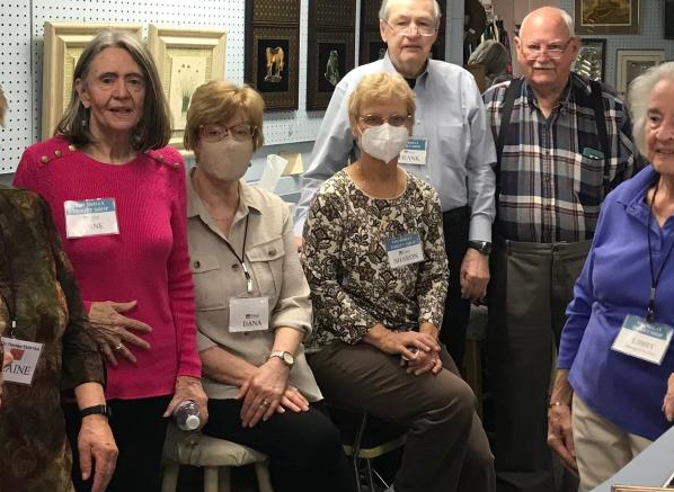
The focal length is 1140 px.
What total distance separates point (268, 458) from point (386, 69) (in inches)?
69.6

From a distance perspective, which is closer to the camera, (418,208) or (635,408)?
(635,408)

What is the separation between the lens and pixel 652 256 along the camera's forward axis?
8.74 ft

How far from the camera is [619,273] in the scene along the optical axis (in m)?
2.72

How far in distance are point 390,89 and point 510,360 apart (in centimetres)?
116

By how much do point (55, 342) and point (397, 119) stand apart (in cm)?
157

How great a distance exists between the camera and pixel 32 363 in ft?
8.18

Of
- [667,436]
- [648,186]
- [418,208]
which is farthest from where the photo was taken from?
[418,208]

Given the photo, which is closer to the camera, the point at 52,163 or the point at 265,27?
the point at 52,163

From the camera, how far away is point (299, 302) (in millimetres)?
3346

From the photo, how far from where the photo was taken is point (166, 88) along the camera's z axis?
395 centimetres

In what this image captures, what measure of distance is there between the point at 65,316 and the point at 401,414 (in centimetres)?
125

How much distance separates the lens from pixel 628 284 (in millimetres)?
2693

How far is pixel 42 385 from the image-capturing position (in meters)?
2.51

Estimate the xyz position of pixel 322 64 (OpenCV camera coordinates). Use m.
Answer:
(-0.06, -0.78, 4.96)

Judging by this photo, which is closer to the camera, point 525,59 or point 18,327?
point 18,327

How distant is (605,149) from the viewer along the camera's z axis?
4.13 m

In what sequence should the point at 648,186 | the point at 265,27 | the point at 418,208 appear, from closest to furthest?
the point at 648,186 → the point at 418,208 → the point at 265,27

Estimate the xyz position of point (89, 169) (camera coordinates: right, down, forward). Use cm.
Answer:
(-64, -20, 298)

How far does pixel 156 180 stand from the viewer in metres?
3.06

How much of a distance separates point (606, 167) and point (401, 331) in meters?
1.09

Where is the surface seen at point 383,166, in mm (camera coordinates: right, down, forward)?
(152, -259, 3706)

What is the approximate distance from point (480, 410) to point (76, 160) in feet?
7.67
